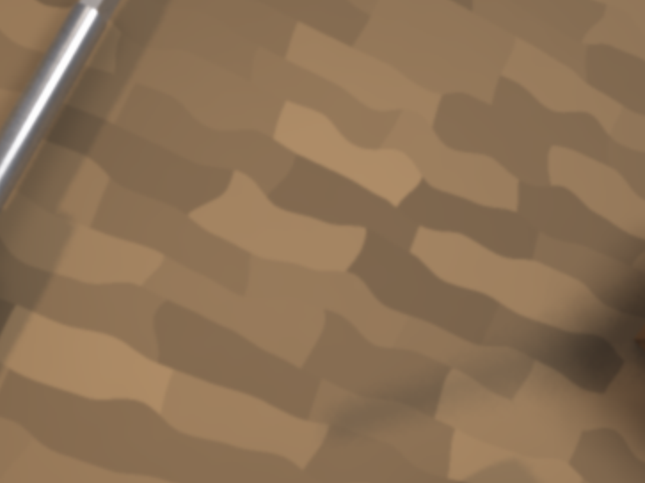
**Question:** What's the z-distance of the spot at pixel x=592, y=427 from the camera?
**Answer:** Approx. 18.6 cm

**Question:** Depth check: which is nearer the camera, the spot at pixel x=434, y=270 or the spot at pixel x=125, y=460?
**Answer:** The spot at pixel x=125, y=460

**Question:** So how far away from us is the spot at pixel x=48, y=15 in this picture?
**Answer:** Approx. 18.0 cm

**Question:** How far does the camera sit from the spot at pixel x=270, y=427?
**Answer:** Approx. 16.9 cm

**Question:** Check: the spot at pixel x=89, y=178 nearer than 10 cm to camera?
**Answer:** No

